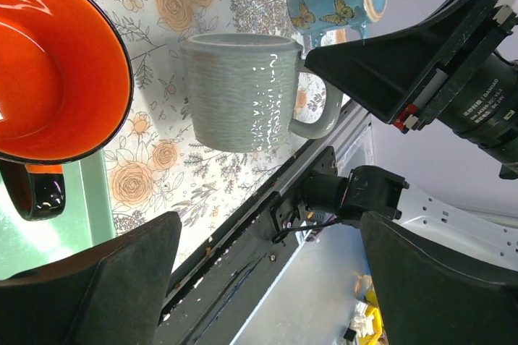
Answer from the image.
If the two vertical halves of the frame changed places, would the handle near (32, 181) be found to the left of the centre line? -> no
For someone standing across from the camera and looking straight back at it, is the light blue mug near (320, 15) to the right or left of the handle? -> left
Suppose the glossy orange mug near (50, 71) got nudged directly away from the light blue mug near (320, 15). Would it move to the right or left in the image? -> left
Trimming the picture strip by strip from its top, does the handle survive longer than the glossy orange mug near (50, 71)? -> yes
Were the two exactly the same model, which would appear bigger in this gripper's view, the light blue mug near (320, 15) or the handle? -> the handle
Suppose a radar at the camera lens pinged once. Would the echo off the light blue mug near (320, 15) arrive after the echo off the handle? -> yes
